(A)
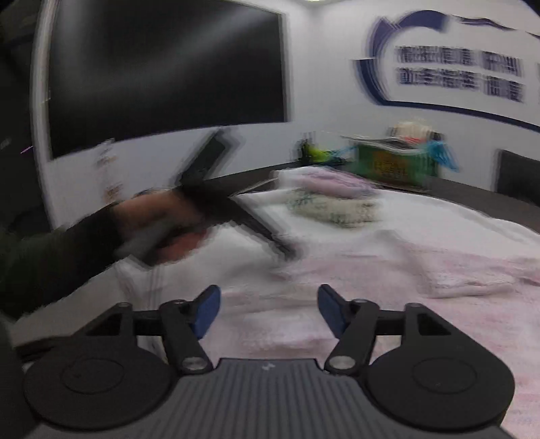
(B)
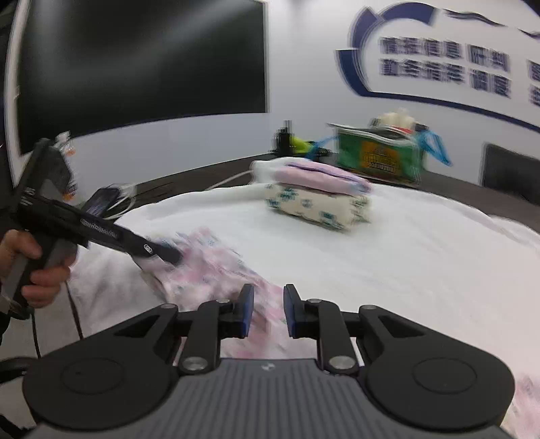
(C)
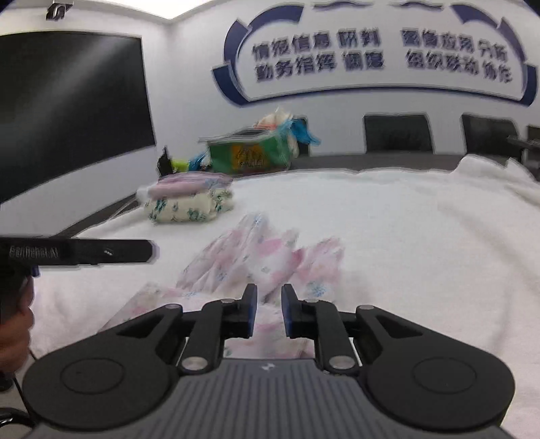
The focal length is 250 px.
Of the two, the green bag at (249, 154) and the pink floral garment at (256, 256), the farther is the green bag.
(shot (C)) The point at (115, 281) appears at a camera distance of 292 mm.
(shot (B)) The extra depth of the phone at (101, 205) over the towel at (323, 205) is 58 mm.
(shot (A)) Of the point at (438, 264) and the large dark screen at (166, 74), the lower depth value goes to the point at (438, 264).
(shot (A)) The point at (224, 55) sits 1924 mm from the camera.
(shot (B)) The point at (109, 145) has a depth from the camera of 1521 mm.
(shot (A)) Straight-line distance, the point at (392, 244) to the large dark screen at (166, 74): 2104 mm.
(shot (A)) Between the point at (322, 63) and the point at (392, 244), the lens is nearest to the point at (392, 244).
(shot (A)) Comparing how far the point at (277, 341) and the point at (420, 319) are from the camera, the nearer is the point at (420, 319).
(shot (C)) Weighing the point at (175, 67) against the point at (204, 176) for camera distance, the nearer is the point at (204, 176).
